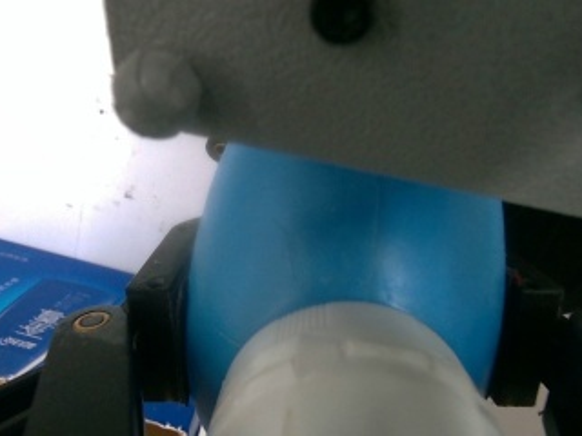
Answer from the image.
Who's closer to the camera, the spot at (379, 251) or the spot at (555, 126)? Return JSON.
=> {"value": "spot at (555, 126)"}
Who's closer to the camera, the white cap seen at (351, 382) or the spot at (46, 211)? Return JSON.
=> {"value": "white cap seen at (351, 382)"}
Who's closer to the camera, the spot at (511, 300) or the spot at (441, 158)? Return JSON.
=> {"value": "spot at (441, 158)"}
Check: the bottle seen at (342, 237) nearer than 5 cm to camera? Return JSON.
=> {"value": false}
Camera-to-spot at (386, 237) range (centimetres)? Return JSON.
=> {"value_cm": 6.9}
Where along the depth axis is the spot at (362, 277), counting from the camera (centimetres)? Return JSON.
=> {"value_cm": 6.8}
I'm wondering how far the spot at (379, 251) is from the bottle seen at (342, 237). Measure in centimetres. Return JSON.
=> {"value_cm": 0.7}
